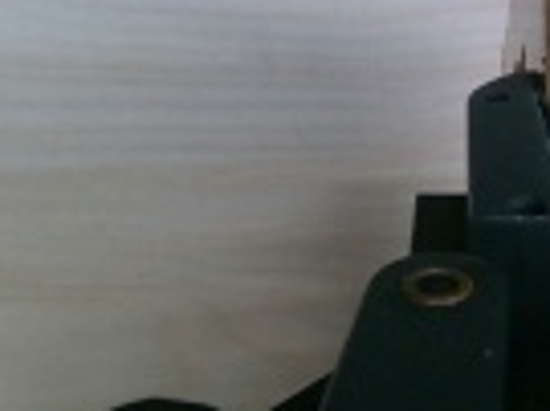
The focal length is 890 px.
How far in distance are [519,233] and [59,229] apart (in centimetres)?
17.6

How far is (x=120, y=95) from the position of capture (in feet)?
0.814

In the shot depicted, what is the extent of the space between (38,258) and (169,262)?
3.1cm

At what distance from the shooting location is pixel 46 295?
23.6 centimetres

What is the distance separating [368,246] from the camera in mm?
256

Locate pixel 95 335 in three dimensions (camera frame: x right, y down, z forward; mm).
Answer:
(-42, 31, 237)

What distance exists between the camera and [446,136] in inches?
10.55

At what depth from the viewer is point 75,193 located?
24.1cm

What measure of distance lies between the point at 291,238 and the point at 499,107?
0.487 ft

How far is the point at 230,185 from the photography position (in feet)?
0.822

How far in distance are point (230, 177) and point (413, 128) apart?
0.057m

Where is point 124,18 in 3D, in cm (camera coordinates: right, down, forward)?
(-4.0, -5.1, 25.2)

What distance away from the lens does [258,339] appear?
0.806 ft

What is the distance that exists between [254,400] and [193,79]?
0.088 m

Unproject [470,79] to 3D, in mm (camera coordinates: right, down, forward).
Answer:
(61, -40, 273)

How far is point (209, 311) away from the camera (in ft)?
0.800

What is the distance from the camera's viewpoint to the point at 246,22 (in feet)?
0.853
